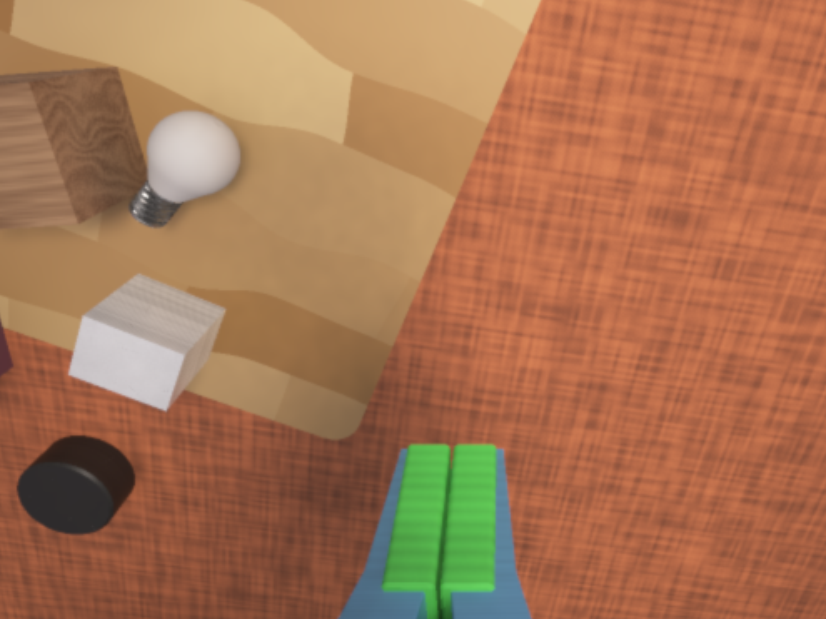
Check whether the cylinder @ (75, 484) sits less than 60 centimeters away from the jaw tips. Yes.
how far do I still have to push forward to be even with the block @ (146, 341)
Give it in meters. 0.126 meters.
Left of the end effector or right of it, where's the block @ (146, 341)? Left.
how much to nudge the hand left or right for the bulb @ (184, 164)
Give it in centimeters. Left: 11.6 centimeters.
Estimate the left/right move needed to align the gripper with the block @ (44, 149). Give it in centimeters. Left: 15.7 centimeters.
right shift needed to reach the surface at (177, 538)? No.
